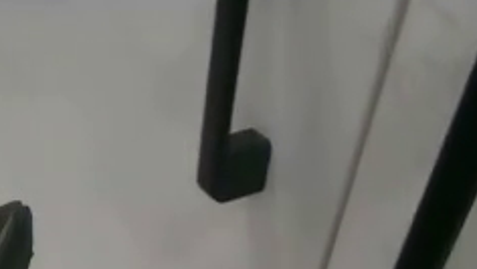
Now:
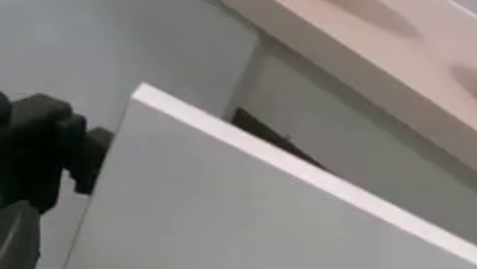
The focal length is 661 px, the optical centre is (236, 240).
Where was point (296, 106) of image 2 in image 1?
out of view
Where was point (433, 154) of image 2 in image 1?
out of view
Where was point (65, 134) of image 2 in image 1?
out of view
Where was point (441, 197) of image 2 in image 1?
out of view
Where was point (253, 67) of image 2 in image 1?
out of view
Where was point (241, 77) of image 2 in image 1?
out of view
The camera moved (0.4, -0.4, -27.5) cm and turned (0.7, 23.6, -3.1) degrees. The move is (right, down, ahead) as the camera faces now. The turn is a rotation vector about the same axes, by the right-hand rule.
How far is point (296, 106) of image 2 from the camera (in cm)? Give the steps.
Same point in image 1: out of view, so can't triangulate
Estimated depth ≈ 39.3 cm
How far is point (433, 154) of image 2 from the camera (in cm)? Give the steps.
Same point in image 1: out of view, so can't triangulate
Estimated depth ≈ 35.9 cm
